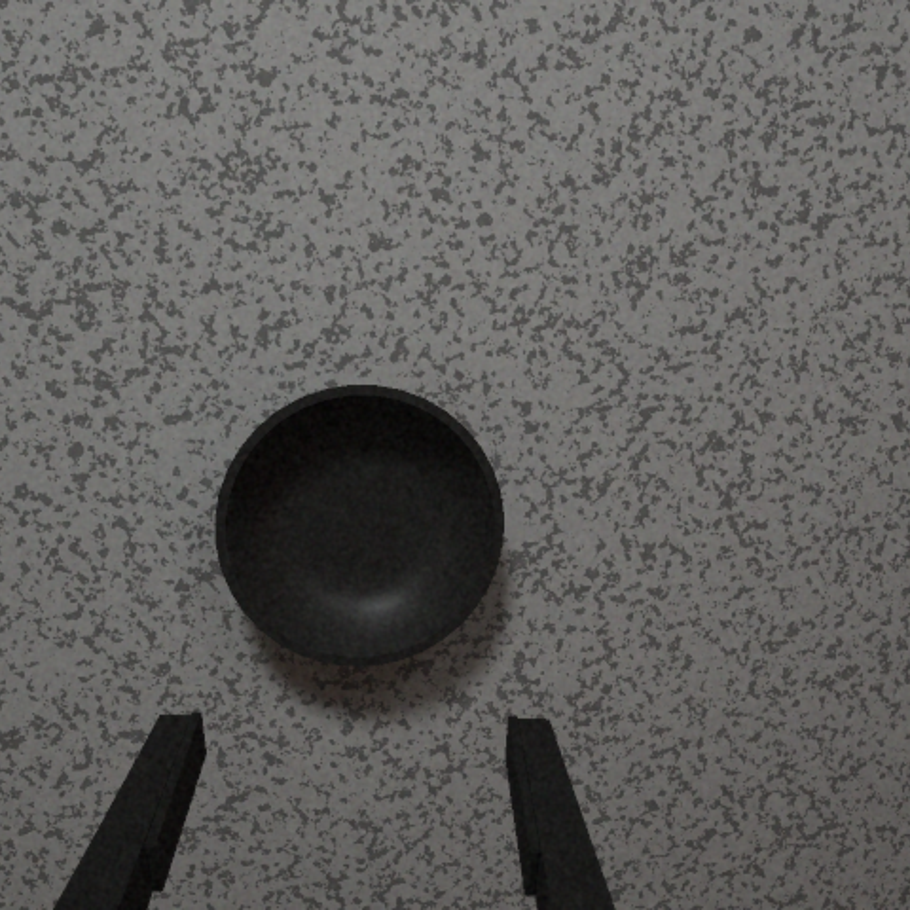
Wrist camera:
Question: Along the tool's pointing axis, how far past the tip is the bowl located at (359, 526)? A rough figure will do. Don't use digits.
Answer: Ten centimetres.

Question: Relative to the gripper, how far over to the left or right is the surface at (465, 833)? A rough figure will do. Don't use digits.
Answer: Right: three centimetres.

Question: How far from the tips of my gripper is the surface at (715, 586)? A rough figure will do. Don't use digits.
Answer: Sixteen centimetres.

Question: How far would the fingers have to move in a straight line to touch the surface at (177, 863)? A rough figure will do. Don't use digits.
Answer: Fifteen centimetres.

